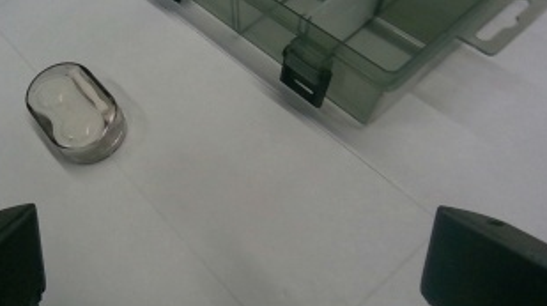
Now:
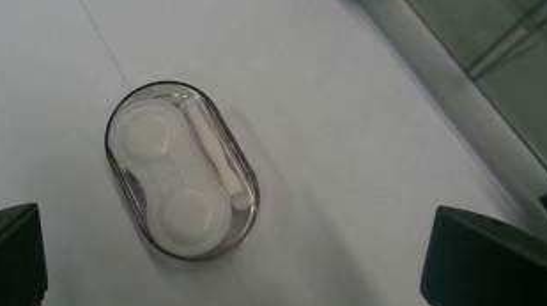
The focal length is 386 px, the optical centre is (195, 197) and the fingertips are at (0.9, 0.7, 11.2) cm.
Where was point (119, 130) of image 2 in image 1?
[34, 94]
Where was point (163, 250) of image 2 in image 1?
[65, 147]
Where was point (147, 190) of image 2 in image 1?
[53, 121]
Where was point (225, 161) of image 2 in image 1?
[98, 97]
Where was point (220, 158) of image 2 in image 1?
[95, 96]
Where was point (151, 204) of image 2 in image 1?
[55, 126]
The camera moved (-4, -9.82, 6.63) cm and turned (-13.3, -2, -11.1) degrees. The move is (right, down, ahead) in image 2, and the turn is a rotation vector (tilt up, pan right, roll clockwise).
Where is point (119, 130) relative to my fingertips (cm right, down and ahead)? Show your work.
Same point in image 1: (34, 94)
Lens distortion: small
Without the rotation = (34, 94) rotated by (13.3, 2, 11.1) degrees = (67, -40)
Disparity in y = -40 - 130 = -170 px
Pixels from centre = -40 - 197 = -237 px
Depth = (focal length * move down - pixels from centre * move ahead) / disparity = (386 * (-9.82) - (-237) * 6.63) / (-170) = (-3790.52 - (-1571.31)) / (-170) = -2219.21 / (-170) = 13.1 cm
Right of the camera = (x - centre x) * depth / focal length = (119 - 195) * 13.1 / 386 = -2.6 cm
Down from the camera = (y - centre y) * depth / focal length = (130 - 197) * 13.1 / 386 = -2.3 cm
From the fingertips = (right, down, depth) - fingertips = (-2.6, -2.3, 13.1) - (0.9, 0.7, 11.2) = (-3.5, -3.0, 1.9) cm
Between the fingers? no
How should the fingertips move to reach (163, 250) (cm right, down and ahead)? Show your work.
Same point in image 1: (65, 147)
Lens distortion: small
Without the rotation = (65, 147) rotated by (13.3, 2, 11.1) degrees = (93, 28)
Disparity in y = 28 - 250 = -222 px
Pixels from centre = 28 - 197 = -169 px
Depth = (focal length * move down - pixels from centre * move ahead) / disparity = (386 * (-9.82) - (-169) * 6.63) / (-222) = (-3790.52 - (-1120.47)) / (-222) = -2670.05 / (-222) = 12.0 cm
Right of the camera = (x - centre x) * depth / focal length = (163 - 195) * 12.0 / 386 = -1.0 cm
Down from the camera = (y - centre y) * depth / focal length = (250 - 197) * 12.0 / 386 = 1.6 cm
From the fingertips = (right, down, depth) - fingertips = (-1.0, 1.6, 12.0) - (0.9, 0.7, 11.2) = (-1.9, 0.9, 0.8) cm
Between the fingers? maybe
